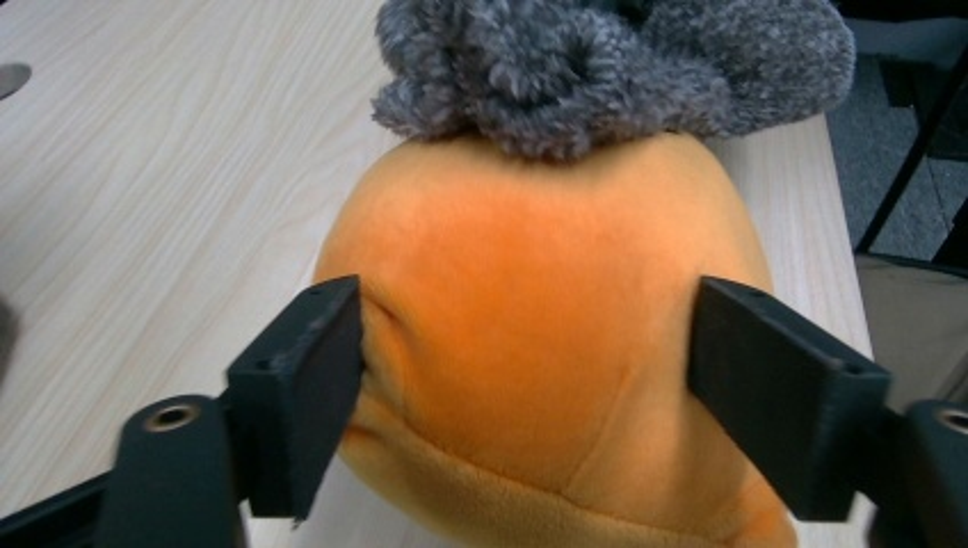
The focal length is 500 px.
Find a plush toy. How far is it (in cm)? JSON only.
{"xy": [533, 231], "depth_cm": 9.1}
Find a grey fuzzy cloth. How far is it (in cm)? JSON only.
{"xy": [567, 76], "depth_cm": 9.7}
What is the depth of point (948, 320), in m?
0.294
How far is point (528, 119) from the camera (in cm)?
9.5
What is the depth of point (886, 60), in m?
1.229
